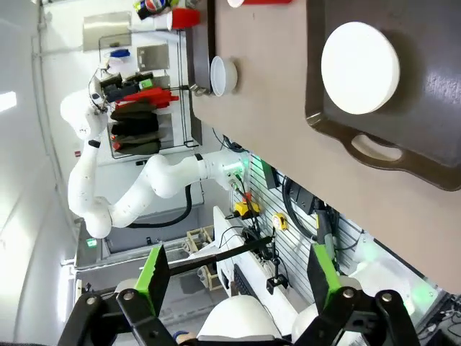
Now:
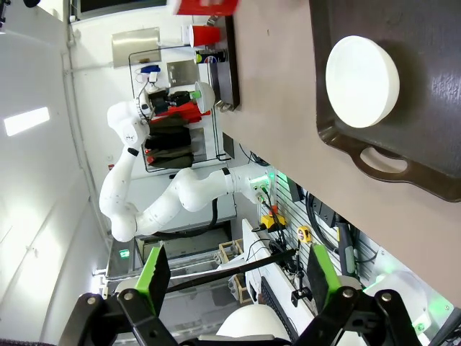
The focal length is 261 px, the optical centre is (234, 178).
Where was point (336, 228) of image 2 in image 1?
[314, 215]
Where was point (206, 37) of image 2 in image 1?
[184, 19]
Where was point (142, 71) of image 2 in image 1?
[111, 55]
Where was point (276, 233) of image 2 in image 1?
[250, 220]
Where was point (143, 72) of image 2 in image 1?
[112, 56]
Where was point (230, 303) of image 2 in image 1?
[199, 290]
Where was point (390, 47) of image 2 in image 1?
[389, 37]
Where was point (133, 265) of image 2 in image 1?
[101, 254]
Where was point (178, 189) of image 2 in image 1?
[149, 176]
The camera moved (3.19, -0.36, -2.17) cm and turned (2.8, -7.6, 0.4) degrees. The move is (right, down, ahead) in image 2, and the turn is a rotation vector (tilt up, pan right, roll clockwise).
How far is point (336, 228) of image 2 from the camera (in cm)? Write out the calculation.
Same point in image 1: (314, 215)
Lens distortion: too large to triangulate
Estimated depth ≈ 71.0 cm
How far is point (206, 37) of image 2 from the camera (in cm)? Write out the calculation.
Same point in image 1: (184, 19)
Lens distortion: too large to triangulate
Estimated depth ≈ 87.5 cm
